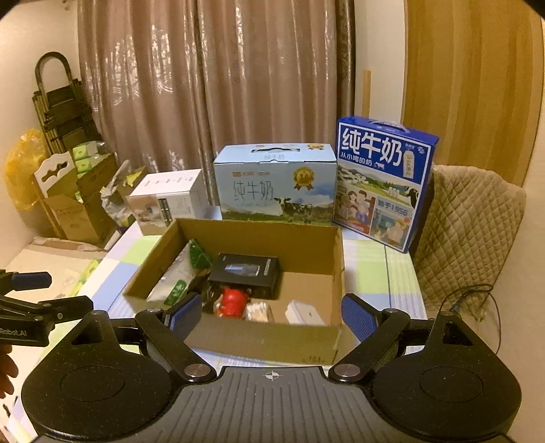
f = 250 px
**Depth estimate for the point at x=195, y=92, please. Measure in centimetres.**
About 126.5 centimetres.

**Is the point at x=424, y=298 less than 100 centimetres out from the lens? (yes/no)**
yes

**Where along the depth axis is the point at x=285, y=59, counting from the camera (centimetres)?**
The depth is 112.9 centimetres.

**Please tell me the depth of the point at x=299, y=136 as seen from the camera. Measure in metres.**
It's about 1.385 metres away.

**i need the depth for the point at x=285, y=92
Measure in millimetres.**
It's about 1262 millimetres away.

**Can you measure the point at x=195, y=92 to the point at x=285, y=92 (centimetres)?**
Around 51.8 centimetres.

